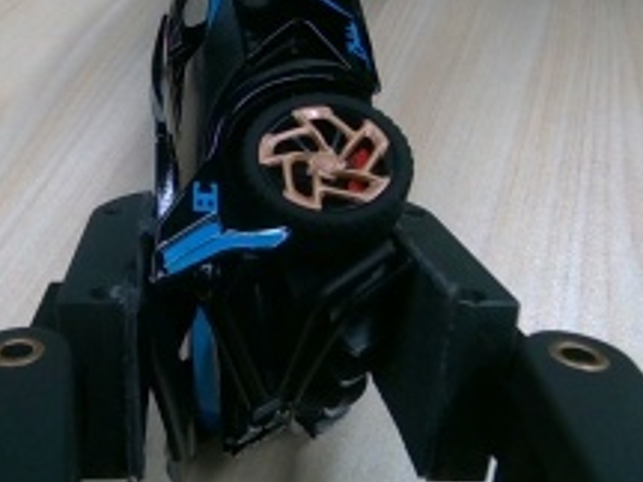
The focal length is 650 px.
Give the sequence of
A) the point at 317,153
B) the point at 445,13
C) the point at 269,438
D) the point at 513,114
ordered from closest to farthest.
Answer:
1. the point at 317,153
2. the point at 269,438
3. the point at 513,114
4. the point at 445,13

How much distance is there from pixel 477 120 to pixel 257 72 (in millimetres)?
110

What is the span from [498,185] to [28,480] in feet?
0.459

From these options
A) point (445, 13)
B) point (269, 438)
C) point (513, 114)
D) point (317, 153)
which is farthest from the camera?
point (445, 13)

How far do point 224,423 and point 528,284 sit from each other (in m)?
0.089

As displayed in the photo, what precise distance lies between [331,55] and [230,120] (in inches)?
0.65

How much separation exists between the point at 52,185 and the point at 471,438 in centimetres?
11.6

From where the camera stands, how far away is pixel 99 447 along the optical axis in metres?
0.075

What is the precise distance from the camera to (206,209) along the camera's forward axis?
77mm

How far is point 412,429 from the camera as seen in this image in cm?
8.3

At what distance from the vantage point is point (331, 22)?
8.6 cm

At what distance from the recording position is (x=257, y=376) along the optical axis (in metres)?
0.082

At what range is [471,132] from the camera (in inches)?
6.99

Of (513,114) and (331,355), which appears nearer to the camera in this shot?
(331,355)

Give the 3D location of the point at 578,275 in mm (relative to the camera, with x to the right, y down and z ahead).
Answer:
(56, 7, 157)

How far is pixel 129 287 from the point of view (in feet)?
0.239

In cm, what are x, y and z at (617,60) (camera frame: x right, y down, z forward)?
(8.2, -5.2, 19.9)

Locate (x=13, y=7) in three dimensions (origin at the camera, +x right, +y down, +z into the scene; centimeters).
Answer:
(-9.6, -7.4, 18.6)

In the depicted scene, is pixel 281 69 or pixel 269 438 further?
pixel 269 438

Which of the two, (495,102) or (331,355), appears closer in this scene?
(331,355)

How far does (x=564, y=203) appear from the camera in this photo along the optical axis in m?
0.168

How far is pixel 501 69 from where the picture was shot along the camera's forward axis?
0.628ft

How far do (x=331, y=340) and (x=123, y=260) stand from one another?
0.027 metres
